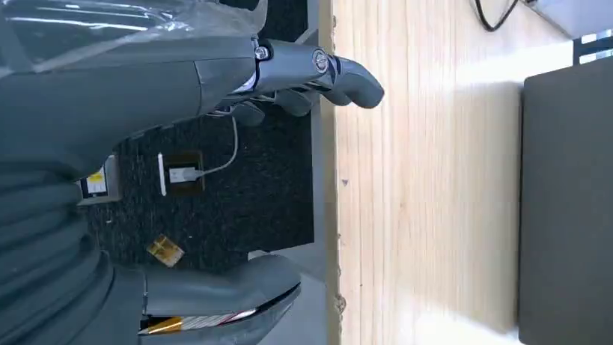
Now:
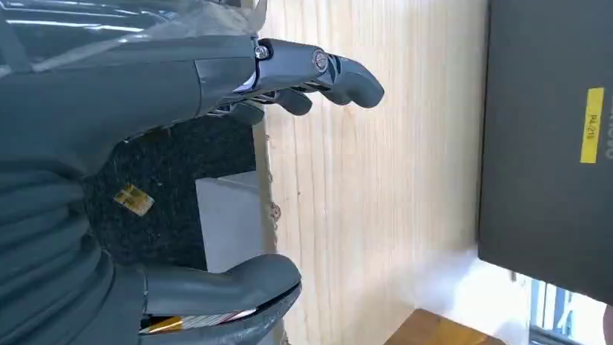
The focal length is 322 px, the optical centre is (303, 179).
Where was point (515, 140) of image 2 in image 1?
[553, 224]
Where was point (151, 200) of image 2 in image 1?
[181, 252]
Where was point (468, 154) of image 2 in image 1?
[506, 235]
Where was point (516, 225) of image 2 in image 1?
[560, 310]
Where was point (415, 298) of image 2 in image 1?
out of view
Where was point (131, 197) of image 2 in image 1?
[162, 249]
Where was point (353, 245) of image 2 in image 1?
[405, 330]
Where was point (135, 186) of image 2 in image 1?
[168, 238]
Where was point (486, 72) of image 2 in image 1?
[520, 157]
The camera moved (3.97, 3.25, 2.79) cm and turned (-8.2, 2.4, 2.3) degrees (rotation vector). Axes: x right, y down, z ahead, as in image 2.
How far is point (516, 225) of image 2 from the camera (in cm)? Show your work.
In image 1: (560, 310)
Lens distortion: small
Corrected for the turn = (560, 310) rotated by (8.2, -2.4, -2.3) degrees = (532, 247)
Shift in y = 247 − 225 = 22 px
Pixels from centre = 247 − 179 = 68 px
Depth = (focal length × move down − pixels from centre × move ahead) ÷ shift = (322 × 3.25 − 68 × 2.79) ÷ 22 = (1046.5 − 189.72) ÷ 22 = 856.78 ÷ 22 = 38.9 cm
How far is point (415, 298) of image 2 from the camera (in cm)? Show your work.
In image 1: out of view, so can't triangulate
Estimated depth ≈ 34.8 cm
